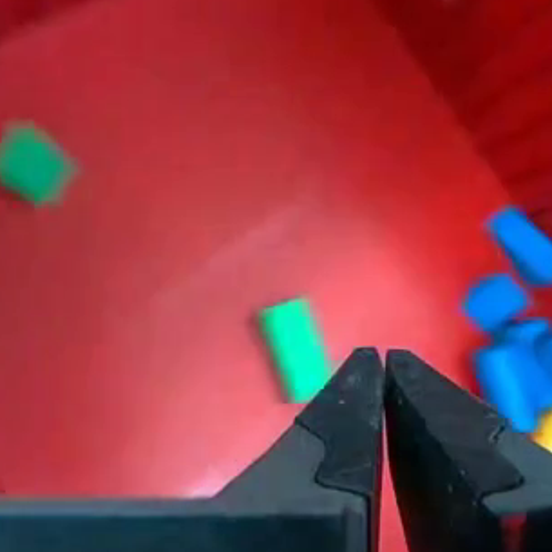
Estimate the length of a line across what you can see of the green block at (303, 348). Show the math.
Physical size ~ 3.1 cm
Edge pixels: (273, 359), (321, 342)
Size in pixels = sqrt((321 - 273)**2 + (359 - 342)**2) = 51 px
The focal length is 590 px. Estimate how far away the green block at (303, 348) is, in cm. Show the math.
Distance = focal length * physical size / size in pixels = 590 * 3.1 / 51 = 35.9 cm
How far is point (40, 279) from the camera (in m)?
0.32
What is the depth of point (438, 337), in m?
0.42
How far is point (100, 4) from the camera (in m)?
0.36
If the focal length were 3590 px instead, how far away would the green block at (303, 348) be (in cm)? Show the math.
Distance = focal length * physical size / size in pixels = 3590 * 3.1 / 51 = 218.2 cm
